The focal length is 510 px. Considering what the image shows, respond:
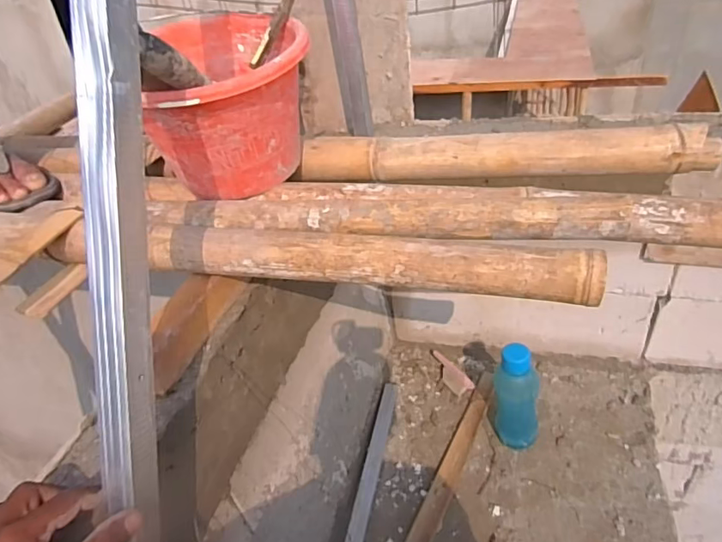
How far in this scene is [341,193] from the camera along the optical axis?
627mm

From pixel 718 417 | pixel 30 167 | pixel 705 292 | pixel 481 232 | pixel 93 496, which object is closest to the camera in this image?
pixel 93 496

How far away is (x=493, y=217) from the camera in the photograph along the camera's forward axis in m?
0.524

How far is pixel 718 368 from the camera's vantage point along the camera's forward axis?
107.6cm

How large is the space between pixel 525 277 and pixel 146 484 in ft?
1.257

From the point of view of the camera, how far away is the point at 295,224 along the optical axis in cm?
58.9

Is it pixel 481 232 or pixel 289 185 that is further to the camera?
pixel 289 185

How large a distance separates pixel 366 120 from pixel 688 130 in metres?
0.529

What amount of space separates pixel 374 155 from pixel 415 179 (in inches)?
2.56

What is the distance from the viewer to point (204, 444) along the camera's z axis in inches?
22.40

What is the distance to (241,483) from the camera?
64.8 cm

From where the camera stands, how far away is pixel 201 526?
1.855 feet

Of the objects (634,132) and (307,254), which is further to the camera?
(634,132)

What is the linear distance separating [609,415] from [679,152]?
26.90 inches

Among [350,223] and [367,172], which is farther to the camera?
[367,172]

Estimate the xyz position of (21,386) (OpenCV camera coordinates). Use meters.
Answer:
(-1.252, 0.425, 1.953)

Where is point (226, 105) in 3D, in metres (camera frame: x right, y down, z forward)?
(-0.137, -0.171, 0.534)

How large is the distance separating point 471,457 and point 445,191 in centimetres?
66.7

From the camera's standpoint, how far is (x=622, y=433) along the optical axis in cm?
102.8

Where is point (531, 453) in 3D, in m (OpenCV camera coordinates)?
(0.355, 0.379, 1.024)

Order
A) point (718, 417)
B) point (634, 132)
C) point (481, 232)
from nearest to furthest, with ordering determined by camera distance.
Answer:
point (481, 232), point (634, 132), point (718, 417)

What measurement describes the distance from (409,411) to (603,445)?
41.6 centimetres

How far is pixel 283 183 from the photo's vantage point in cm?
65.4
